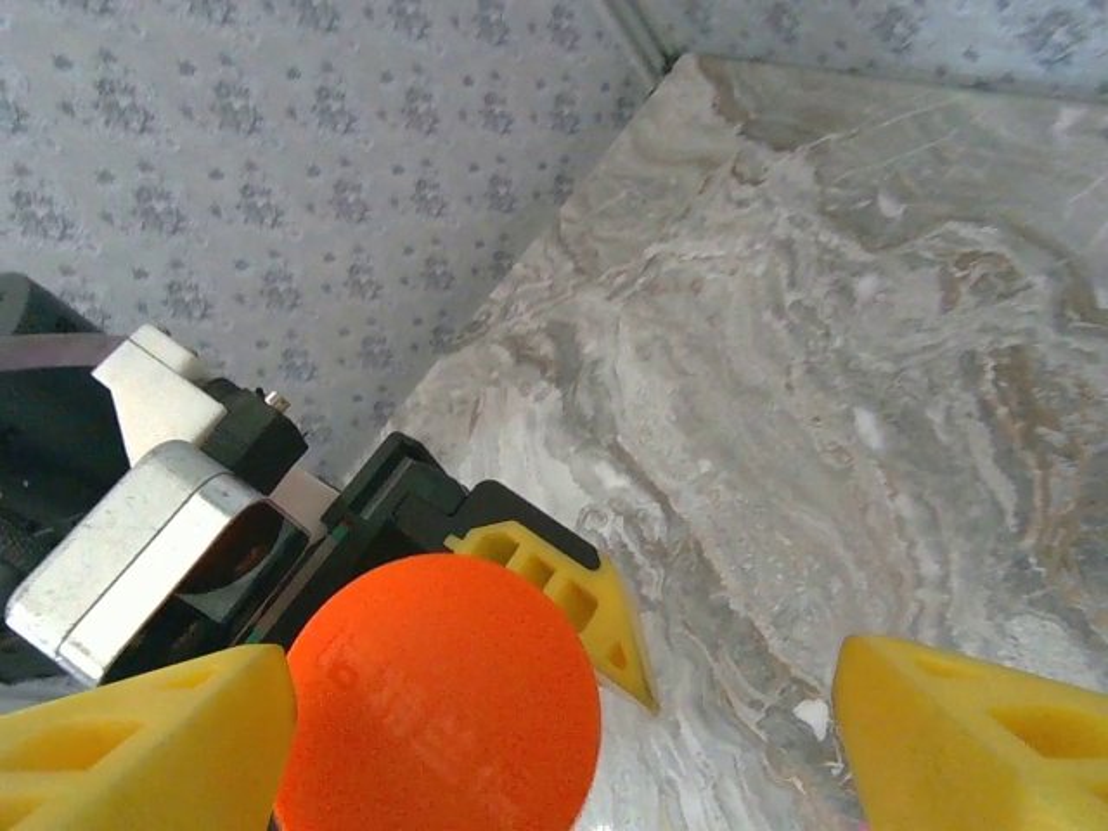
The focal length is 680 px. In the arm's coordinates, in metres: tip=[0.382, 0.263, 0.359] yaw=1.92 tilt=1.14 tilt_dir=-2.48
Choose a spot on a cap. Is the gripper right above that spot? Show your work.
Cap: at (442, 691)
Spot straight below the gripper: (589, 681)
Gap right in the image ≈ -0.017 m
Gap up in the image ≈ -0.001 m
Image right, in the arm's axes = (cos(yaw), sin(yaw)) = (cos(1.92), sin(1.92)) = (-0.342, 0.940)
Image up, in the arm's axes = (-sin(yaw), cos(yaw)) = (-0.940, -0.342)
Move = gap right × image right + gap up × image up = -0.017 × (-0.342, 0.940) + (-0.001) × (-0.940, -0.342) = (0.007, -0.016) m
New position = tip + move = (0.382, 0.263) + (0.007, -0.016) = (0.389, 0.247) m
Length of the move = √(0.007² + (-0.016)²) = 0.017 m
Lined up (within 0.02 m)? 0.017 < 0.02, so yes
